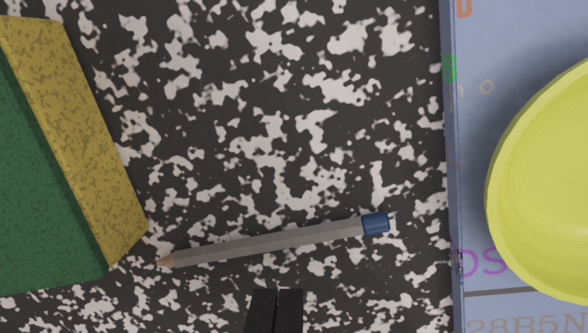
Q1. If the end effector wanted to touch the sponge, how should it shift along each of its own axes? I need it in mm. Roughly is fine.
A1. Left by 77 millimetres / up by 52 millimetres / back by 0 millimetres

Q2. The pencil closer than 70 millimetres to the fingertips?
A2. Yes

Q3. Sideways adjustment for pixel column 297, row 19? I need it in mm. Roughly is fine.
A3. Right by 6 millimetres

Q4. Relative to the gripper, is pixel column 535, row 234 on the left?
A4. No

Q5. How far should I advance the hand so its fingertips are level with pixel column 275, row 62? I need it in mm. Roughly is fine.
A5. 27 millimetres

